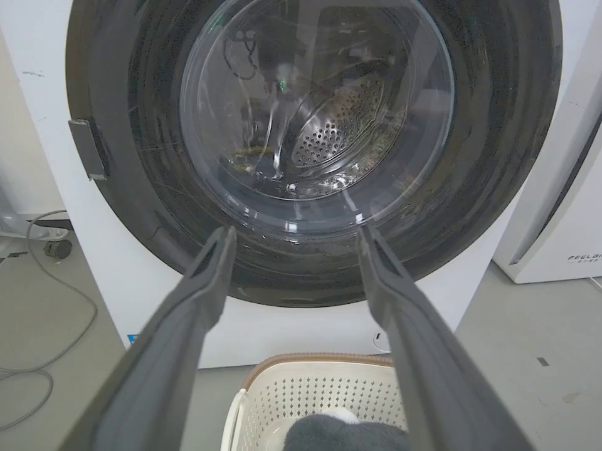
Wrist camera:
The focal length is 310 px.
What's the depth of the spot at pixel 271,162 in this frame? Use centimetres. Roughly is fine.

40 cm

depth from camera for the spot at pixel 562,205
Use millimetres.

675 mm

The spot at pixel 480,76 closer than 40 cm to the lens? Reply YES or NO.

YES

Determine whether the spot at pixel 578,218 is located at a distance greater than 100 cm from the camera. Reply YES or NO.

NO

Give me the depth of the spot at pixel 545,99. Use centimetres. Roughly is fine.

30 cm

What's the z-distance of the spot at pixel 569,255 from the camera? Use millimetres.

760 mm

